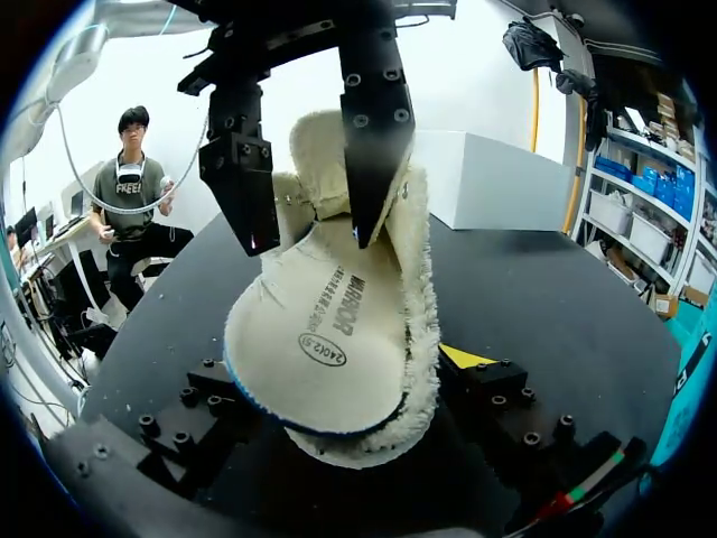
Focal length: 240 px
nearer of the shoe at (415, 290) and the point at (518, 173): shoe at (415, 290)
direct distance the point at (501, 135)–the shoe at (415, 290) (centimeters): 140.5
depth at the point at (501, 135) (centimeters): 100.0
